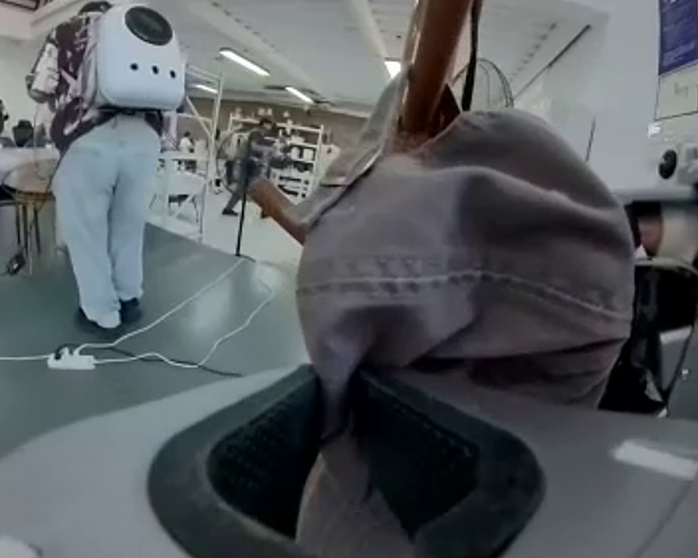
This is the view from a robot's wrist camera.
Tell me the distance from the camera to the surface at (466,348). Answer in cm.

approx. 11 centimeters

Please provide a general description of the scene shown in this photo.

The photo shows a bright indoor workspace in which a greyish-brown fabric item with stitched seams is held between the dark jaws of a gripper. A person in light trousers stands on the left with a white pack on the back, and white cables run across the floor. Further people, shelving and ceiling lights are visible in the background.

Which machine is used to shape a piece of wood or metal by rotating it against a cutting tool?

A lathe

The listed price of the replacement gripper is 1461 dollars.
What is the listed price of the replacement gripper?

The listed price of the replacement gripper is 1461 dollars.

What's the camera depth reading for the surface at (391,324)? Answer in cm.

approx. 10 centimeters

How far is the surface at (270,350) from where the picture was taken? Answer in cm.

approx. 158 centimeters

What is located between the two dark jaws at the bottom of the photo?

Part of the greyish-brown fabric

Say the depth of the point at (478,253). Answer in cm.

approx. 10 centimeters

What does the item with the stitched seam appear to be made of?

Woven fabric

